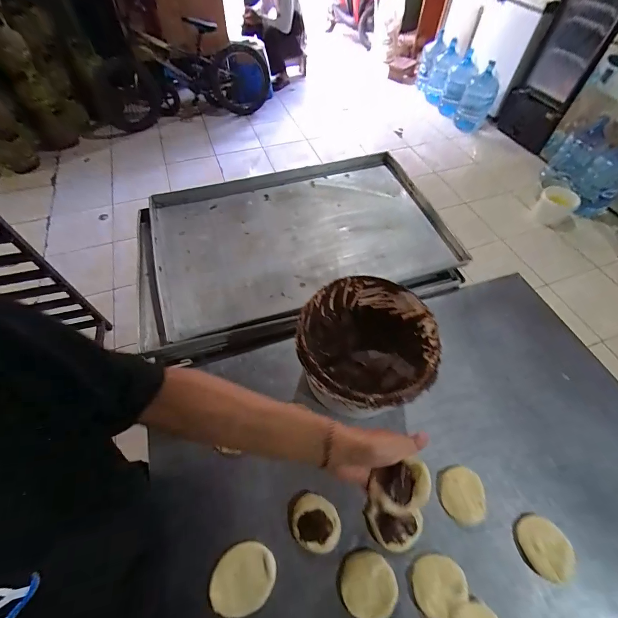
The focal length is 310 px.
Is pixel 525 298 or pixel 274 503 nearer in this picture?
pixel 274 503

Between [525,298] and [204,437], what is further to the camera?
[525,298]

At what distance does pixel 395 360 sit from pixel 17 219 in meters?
2.570

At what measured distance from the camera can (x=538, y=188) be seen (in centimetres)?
215.7

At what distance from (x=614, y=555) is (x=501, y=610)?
0.204 m

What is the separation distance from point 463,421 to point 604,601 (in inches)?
11.08

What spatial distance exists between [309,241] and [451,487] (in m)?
0.585

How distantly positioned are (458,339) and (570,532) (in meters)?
0.356

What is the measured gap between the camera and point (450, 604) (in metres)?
0.427

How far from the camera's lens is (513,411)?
594 millimetres

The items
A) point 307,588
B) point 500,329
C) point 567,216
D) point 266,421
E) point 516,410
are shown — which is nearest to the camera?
point 266,421

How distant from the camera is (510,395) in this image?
2.007 feet

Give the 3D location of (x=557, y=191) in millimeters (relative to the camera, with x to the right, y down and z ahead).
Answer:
(1662, -787, 2058)

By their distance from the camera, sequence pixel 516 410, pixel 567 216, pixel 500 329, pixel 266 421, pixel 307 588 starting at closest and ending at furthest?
pixel 266 421
pixel 307 588
pixel 516 410
pixel 500 329
pixel 567 216

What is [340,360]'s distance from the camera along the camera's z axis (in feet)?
1.841

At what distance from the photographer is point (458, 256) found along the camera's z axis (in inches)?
31.00

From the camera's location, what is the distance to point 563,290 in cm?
179.3

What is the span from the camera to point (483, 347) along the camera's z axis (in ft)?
2.209

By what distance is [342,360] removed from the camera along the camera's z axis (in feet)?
1.838

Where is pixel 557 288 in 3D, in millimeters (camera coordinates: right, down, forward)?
(1455, -120, 1805)

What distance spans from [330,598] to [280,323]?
1.458 ft

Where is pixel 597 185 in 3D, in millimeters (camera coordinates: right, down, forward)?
(1858, -793, 1989)

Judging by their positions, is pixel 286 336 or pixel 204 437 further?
pixel 286 336
